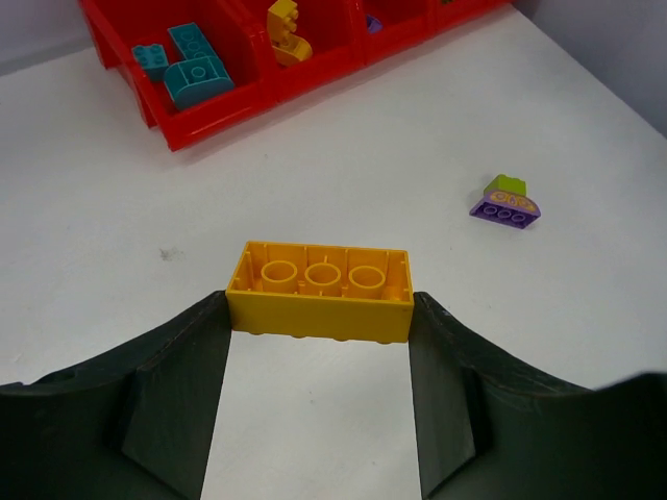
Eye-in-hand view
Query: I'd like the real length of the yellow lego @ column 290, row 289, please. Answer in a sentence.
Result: The physical length of the yellow lego @ column 290, row 289 comes to roughly 0.06 m.
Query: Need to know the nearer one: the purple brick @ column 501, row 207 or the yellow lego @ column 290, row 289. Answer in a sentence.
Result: Of the two, the purple brick @ column 501, row 207 and the yellow lego @ column 290, row 289, the one nearest the camera is the yellow lego.
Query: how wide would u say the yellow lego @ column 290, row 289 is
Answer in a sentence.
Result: In reality, the yellow lego @ column 290, row 289 is 0.03 m wide.
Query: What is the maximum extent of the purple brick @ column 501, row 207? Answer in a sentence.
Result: Based on the photo, the length of the purple brick @ column 501, row 207 is estimated at 0.07 m.
